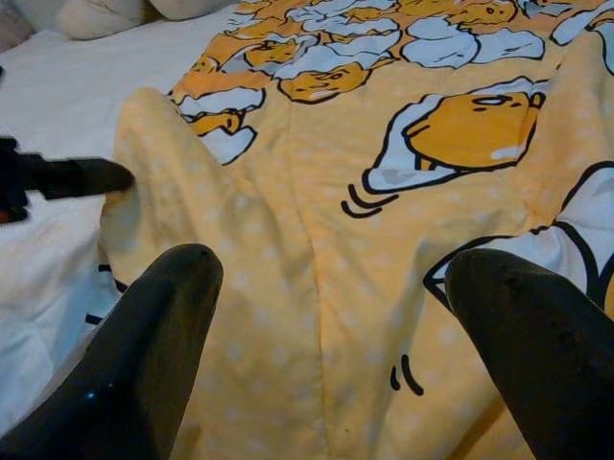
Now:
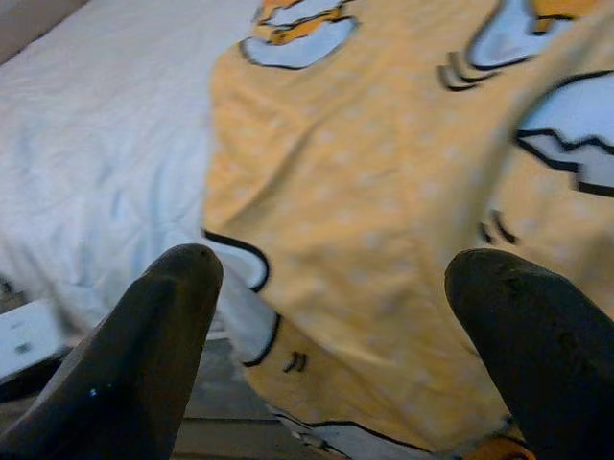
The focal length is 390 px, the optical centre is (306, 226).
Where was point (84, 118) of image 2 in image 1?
out of view
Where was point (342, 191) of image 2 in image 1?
hidden
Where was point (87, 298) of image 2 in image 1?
out of view
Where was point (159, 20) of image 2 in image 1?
[78, 81]
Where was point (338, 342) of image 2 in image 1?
out of view
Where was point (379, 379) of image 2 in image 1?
out of view
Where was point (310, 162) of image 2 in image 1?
hidden
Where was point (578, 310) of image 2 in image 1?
on the gripper
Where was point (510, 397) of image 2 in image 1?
on the gripper
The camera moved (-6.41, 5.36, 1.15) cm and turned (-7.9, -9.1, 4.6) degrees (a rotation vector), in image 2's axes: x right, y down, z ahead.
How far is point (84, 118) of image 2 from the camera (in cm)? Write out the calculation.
Match in image 1: out of view, so can't triangulate
Depth: about 57.8 cm
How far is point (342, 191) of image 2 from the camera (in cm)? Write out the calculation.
Match in image 1: hidden, so can't triangulate
Depth: about 27.7 cm
